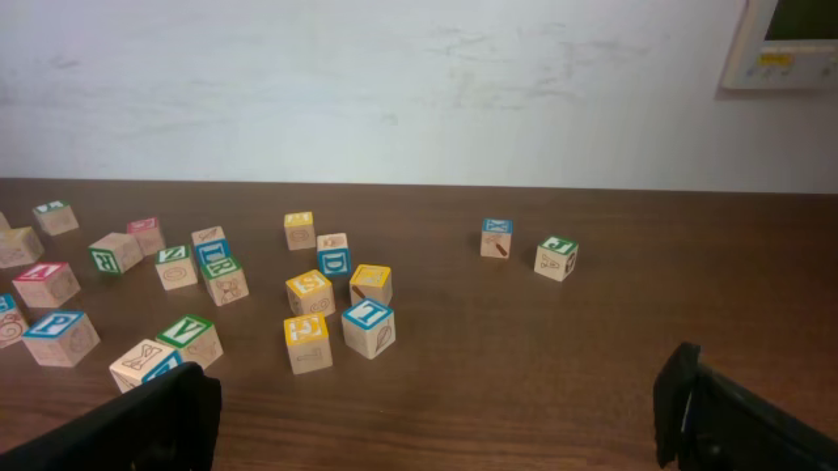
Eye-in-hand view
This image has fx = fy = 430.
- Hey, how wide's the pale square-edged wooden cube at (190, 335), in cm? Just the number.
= 4.2
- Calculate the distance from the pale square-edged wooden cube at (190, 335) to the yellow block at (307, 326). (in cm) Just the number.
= 8.6
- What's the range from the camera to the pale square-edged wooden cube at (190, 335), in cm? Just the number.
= 31.5
